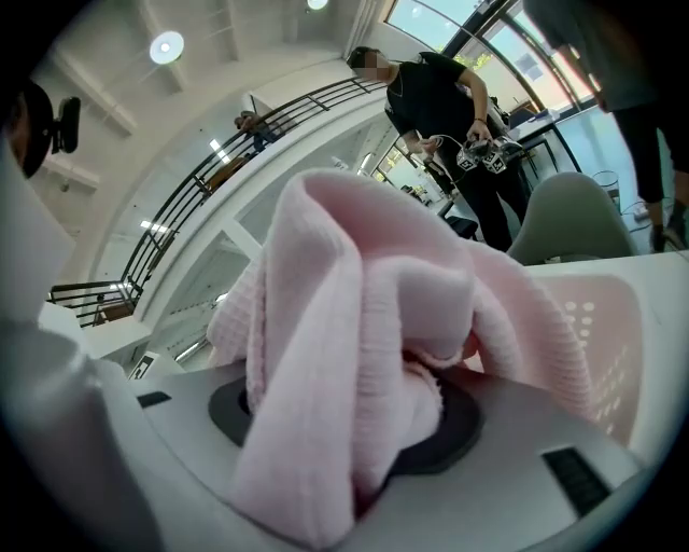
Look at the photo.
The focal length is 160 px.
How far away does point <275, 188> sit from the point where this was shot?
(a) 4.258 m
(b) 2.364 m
b
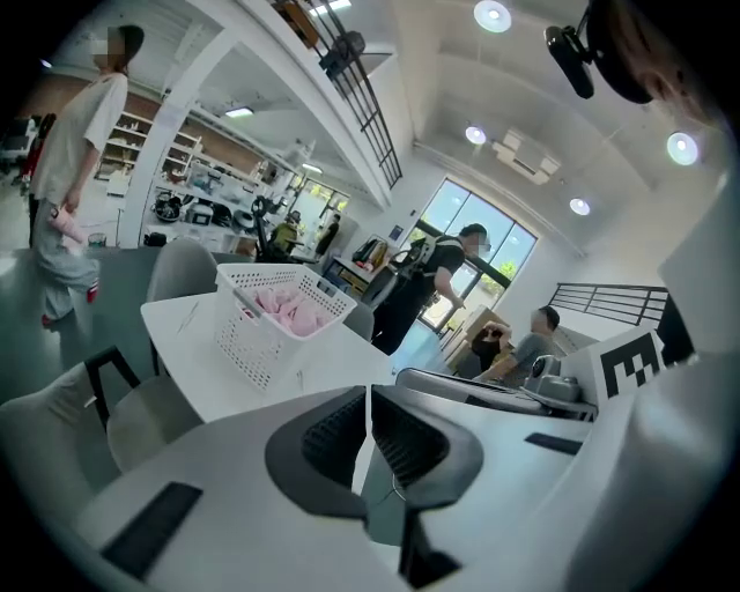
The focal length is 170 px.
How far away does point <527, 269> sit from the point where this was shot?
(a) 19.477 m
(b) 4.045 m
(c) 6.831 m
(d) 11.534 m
b
